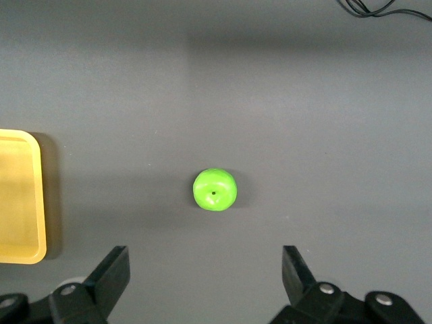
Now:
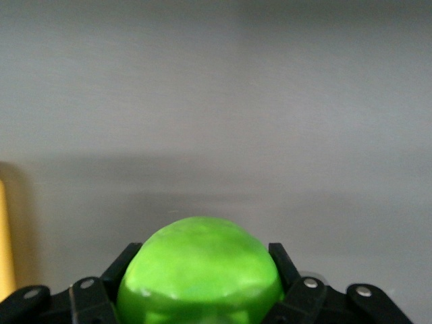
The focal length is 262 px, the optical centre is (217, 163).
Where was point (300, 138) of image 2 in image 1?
[224, 119]
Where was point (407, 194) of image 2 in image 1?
[291, 154]
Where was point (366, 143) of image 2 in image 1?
[264, 123]
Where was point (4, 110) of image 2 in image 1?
[46, 101]
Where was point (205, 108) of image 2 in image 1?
[168, 101]
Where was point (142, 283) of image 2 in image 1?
moved
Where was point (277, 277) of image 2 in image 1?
on the gripper
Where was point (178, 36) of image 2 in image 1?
[152, 59]
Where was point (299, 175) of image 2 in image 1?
[225, 142]
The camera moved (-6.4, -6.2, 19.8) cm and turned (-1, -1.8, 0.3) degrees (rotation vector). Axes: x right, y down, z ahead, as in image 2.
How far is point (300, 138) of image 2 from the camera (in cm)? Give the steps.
Match in image 1: (224, 119)
Lens distortion: small
With the camera's turn undone = (224, 119) rotated by (1, 1.8, -0.3) degrees = (232, 114)
Parallax in x = 232 − 300 = -68 px
Pixels from centre = 232 − 217 = 15 px
Depth = (focal length × move right − pixels from centre × move ahead) ÷ parallax = (262 × (-6.4) − 15 × 19.8) ÷ (-68) = (-1676.8 − 297) ÷ (-68) = -1973.8 ÷ (-68) = 29.0 cm
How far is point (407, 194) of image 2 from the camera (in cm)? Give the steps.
Match in image 1: (291, 154)
Lens distortion: small
With the camera's turn undone = (291, 154) rotated by (1, 1.8, -0.3) degrees = (300, 149)
Parallax in x = 300 − 407 = -107 px
Pixels from centre = 300 − 217 = 83 px
Depth = (focal length × move right − pixels from centre × move ahead) ÷ parallax = (262 × (-6.4) − 83 × 19.8) ÷ (-107) = (-1676.8 − 1643.4) ÷ (-107) = -3320.2 ÷ (-107) = 31.0 cm
